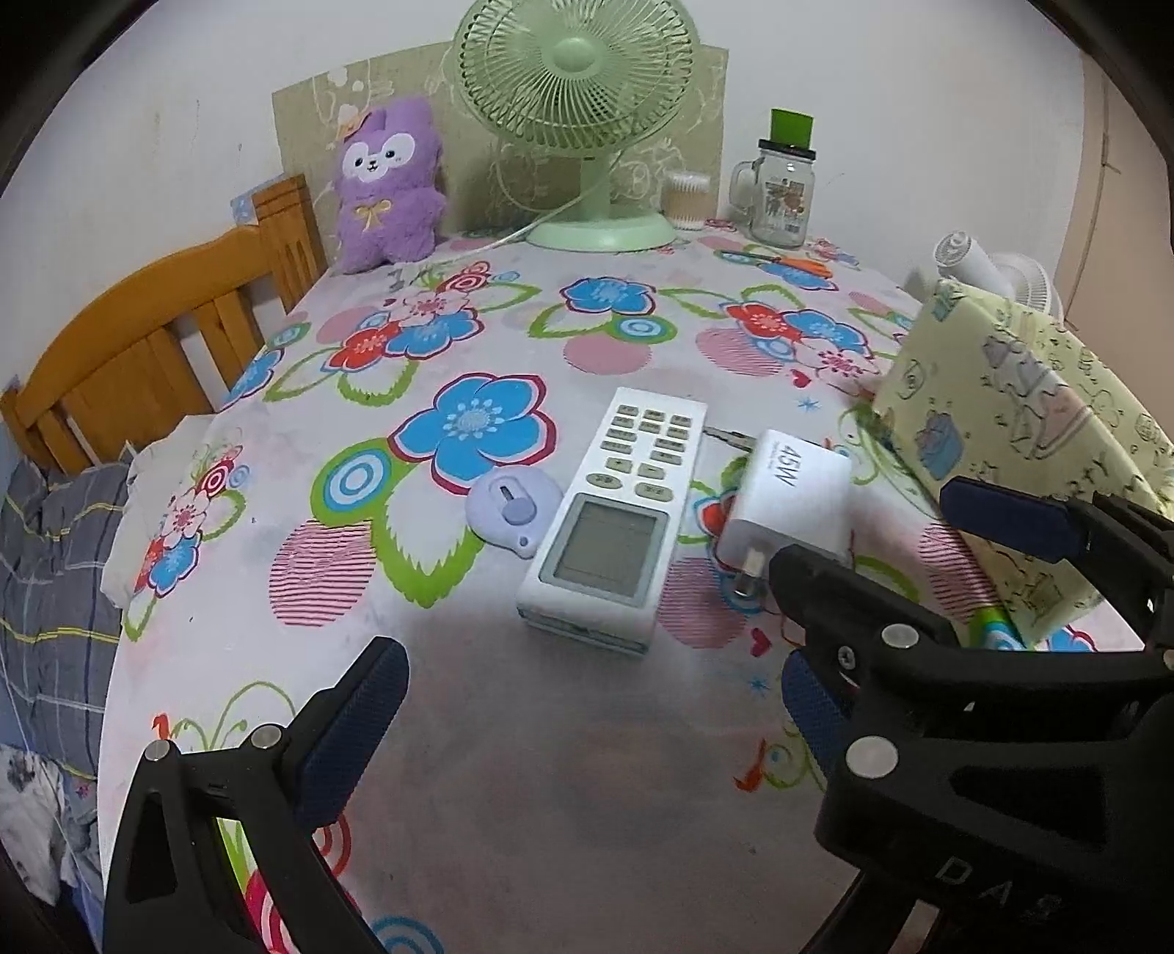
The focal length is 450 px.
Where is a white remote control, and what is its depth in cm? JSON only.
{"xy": [596, 574], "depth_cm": 14.3}
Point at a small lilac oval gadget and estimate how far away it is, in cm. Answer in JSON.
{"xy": [511, 505], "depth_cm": 17.3}
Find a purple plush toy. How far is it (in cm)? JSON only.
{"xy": [389, 213], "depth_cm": 37.3}
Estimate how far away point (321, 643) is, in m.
0.14
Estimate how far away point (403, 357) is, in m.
0.27
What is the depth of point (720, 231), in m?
0.48
